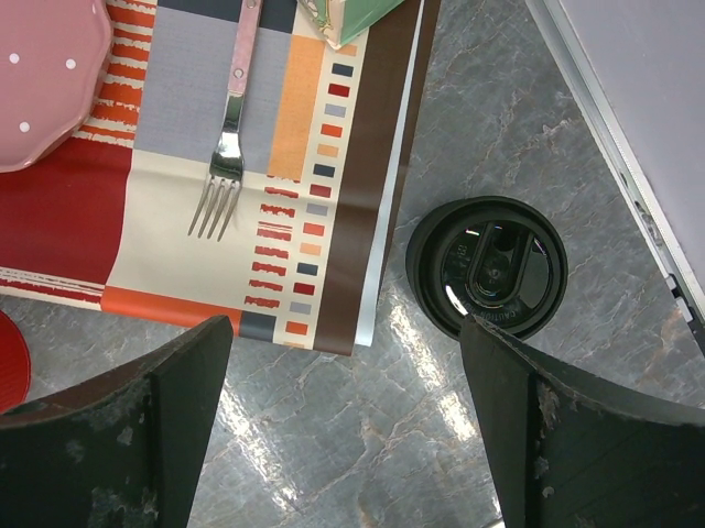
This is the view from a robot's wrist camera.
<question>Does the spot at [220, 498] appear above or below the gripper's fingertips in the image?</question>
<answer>Below.</answer>
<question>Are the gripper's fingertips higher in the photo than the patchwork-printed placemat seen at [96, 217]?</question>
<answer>No.</answer>
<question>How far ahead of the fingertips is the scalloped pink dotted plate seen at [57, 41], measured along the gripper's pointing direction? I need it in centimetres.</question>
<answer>Around 21.1 centimetres.</answer>
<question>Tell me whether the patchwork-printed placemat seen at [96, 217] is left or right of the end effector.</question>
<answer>Left.</answer>
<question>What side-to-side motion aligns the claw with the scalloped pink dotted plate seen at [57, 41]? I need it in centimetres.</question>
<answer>Left by 18.7 centimetres.</answer>
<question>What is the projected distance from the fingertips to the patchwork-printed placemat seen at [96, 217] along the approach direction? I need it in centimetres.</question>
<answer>Around 13.4 centimetres.</answer>
